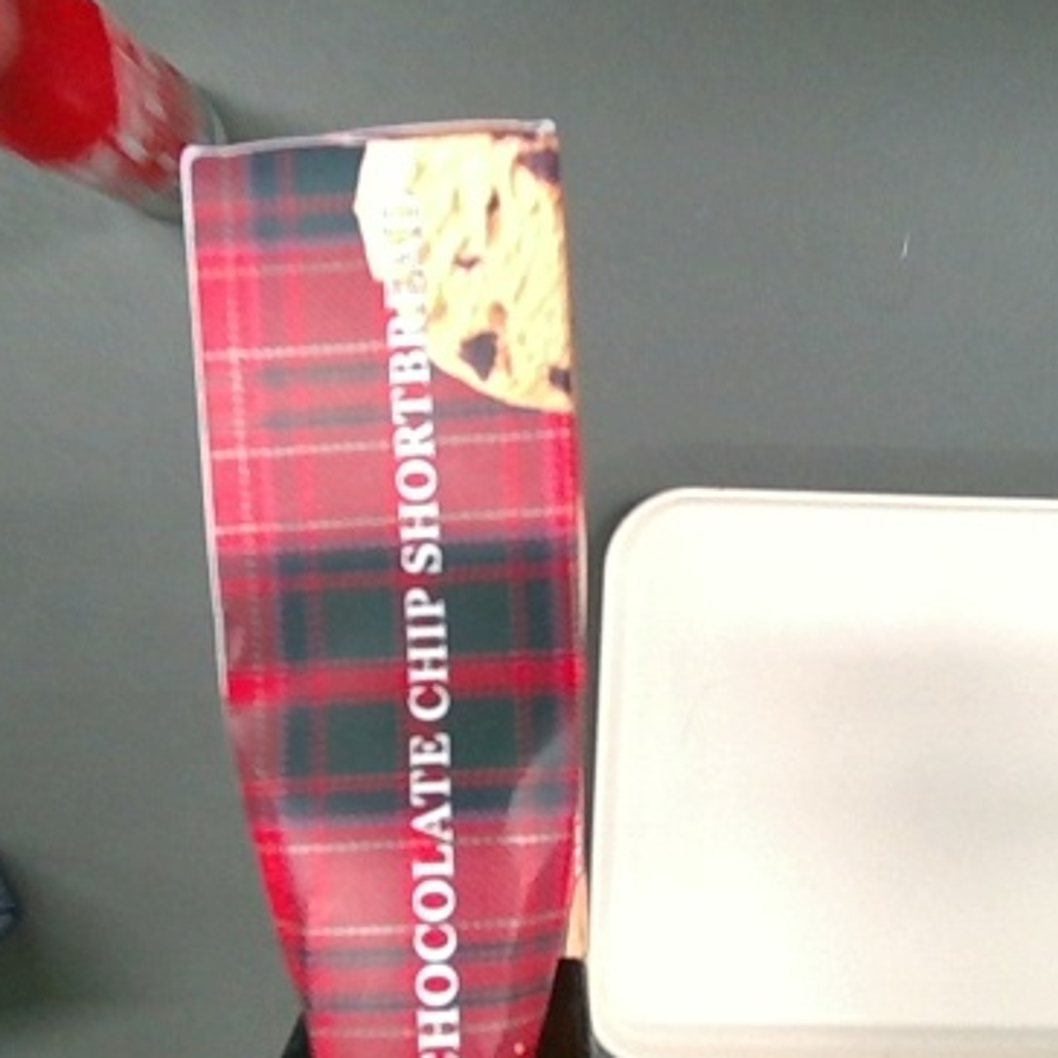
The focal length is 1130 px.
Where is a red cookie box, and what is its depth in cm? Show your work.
Location: (402, 629)
Endpoints: (231, 740), (582, 713)
Span in pixels = √((582 − 231)² + (740 − 713)²) = 352 px
Actual span ≈ 3.7 cm
Depth = focal length × actual span / span in pixels = 1130 × 3.7 / 352 = 11.9 cm
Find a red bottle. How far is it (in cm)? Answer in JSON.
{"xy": [24, 45], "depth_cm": 29.8}
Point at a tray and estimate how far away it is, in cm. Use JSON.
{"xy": [1010, 771], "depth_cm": 50.6}
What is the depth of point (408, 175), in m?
0.11
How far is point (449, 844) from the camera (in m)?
0.12
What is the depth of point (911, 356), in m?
0.47
